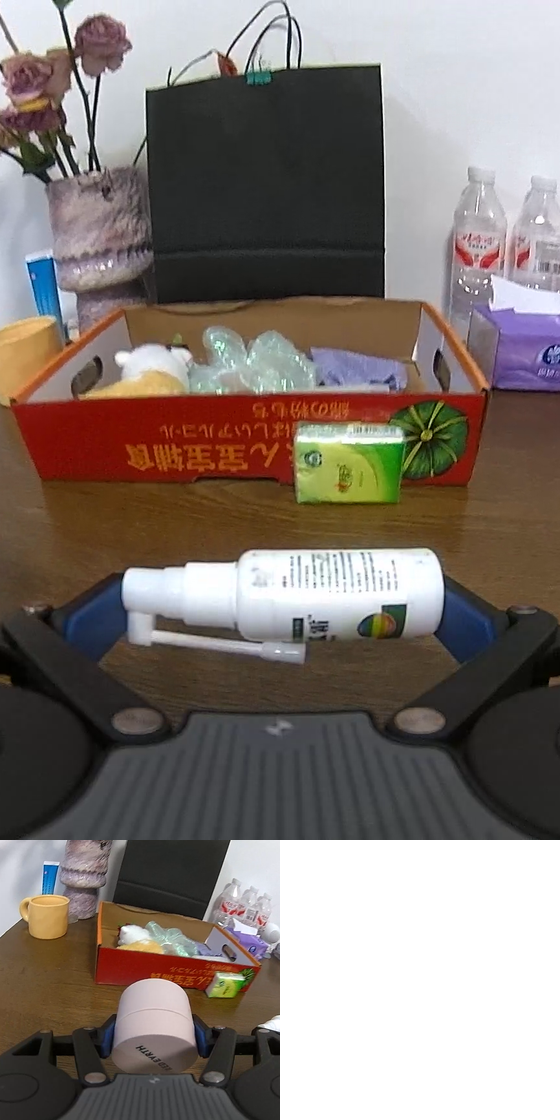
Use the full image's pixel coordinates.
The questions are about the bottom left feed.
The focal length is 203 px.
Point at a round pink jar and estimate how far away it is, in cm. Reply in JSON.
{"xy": [154, 1031], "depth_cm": 10.1}
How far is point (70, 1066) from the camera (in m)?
0.18
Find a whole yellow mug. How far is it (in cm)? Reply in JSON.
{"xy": [48, 920], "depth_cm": 36.7}
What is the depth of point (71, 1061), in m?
0.19
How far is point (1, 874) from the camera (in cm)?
48.6
